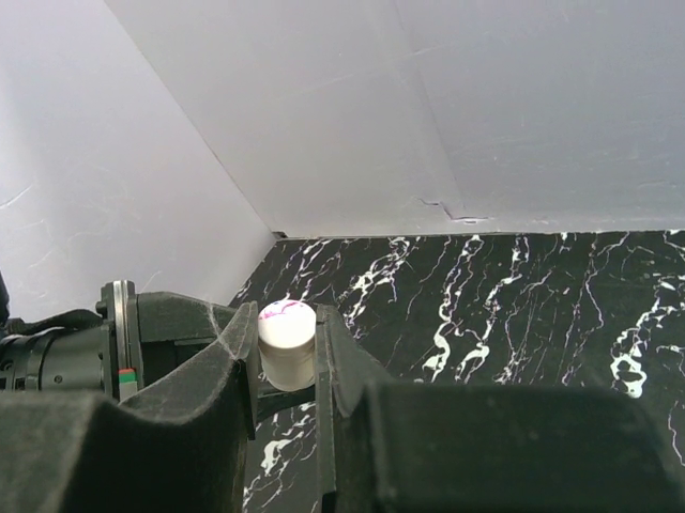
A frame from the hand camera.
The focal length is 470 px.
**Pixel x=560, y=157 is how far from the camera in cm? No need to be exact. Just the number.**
51

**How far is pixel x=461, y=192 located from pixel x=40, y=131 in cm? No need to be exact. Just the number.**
56

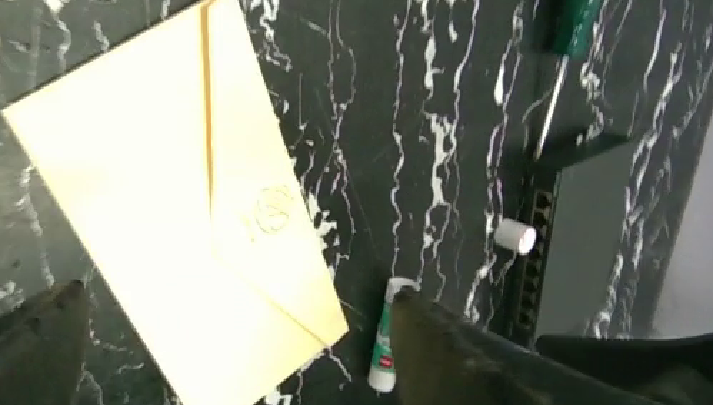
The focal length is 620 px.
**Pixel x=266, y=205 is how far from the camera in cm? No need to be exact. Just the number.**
32

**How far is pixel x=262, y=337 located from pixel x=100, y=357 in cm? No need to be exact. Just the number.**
10

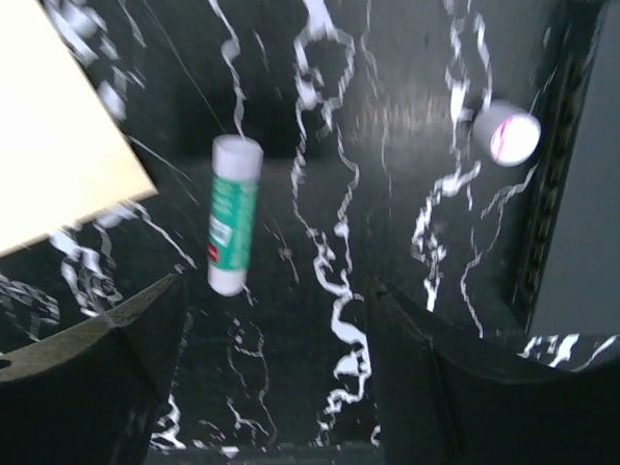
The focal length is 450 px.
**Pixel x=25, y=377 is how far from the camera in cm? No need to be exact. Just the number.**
6

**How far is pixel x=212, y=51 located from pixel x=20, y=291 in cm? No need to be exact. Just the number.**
17

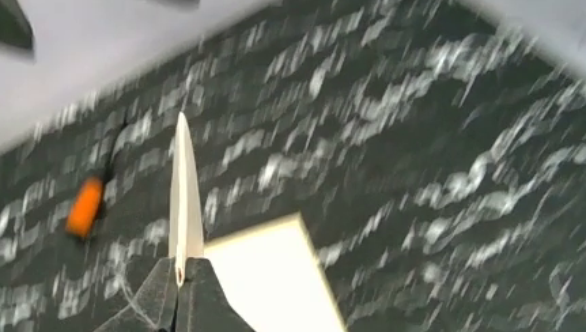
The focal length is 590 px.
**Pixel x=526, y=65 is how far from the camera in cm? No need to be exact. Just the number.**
74

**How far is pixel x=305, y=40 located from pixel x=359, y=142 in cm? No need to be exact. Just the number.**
19

